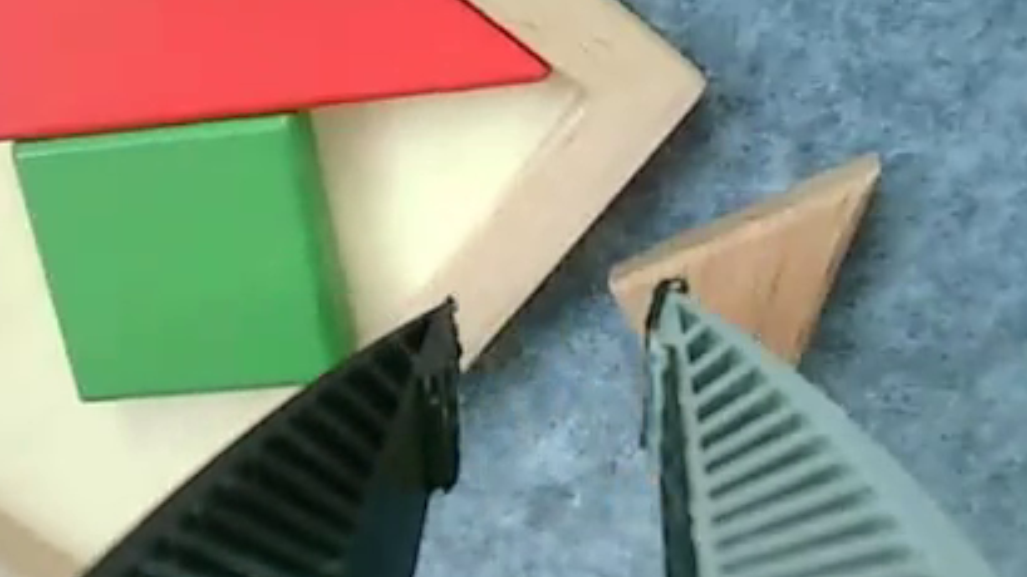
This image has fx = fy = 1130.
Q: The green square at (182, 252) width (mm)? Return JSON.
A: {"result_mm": 36}
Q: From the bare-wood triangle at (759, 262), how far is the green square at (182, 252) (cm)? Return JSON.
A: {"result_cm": 7.0}
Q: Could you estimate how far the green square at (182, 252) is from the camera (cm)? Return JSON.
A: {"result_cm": 13.9}
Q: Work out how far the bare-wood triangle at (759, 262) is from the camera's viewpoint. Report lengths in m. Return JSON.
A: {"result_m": 0.133}
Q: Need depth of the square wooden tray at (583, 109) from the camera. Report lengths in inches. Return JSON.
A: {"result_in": 5.1}
